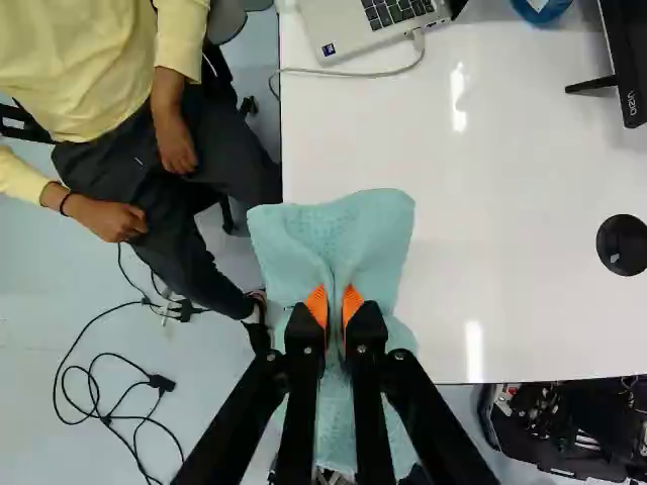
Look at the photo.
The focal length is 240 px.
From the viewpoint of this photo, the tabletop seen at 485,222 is 0.35 metres away.
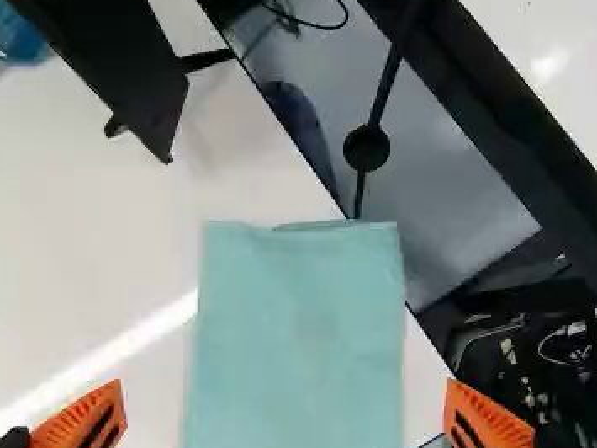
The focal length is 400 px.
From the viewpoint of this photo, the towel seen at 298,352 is 0.35 metres away.
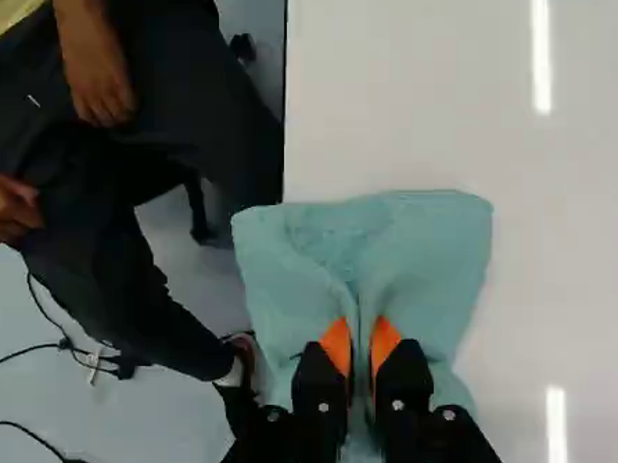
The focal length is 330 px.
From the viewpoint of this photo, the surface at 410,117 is 0.24 metres away.
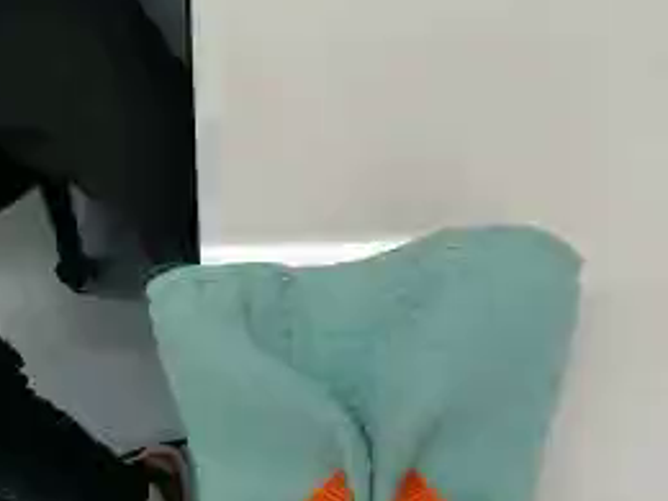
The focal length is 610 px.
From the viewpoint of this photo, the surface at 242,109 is 0.30 metres away.
